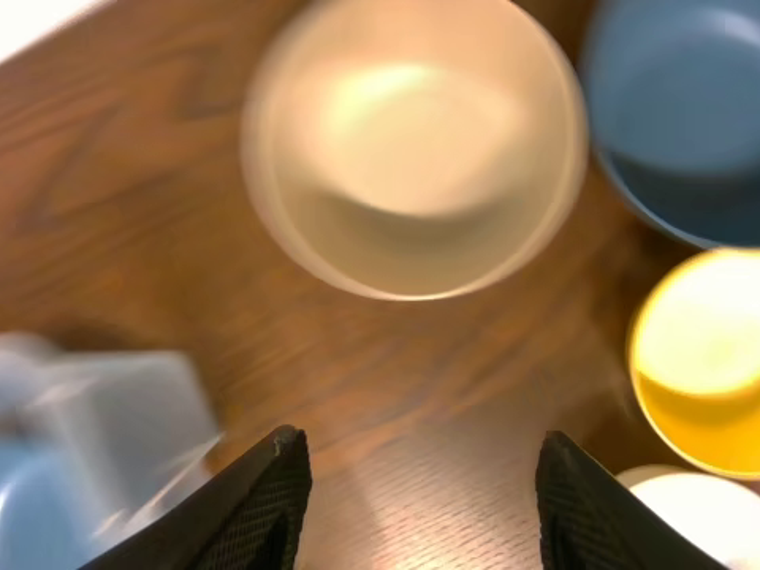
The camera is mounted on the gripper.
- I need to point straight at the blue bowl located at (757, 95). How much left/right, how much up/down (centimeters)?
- Right by 20.3 cm / up by 4.7 cm.
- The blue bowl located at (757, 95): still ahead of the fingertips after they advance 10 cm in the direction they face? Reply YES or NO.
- YES.
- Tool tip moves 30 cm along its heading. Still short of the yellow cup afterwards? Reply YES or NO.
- NO.
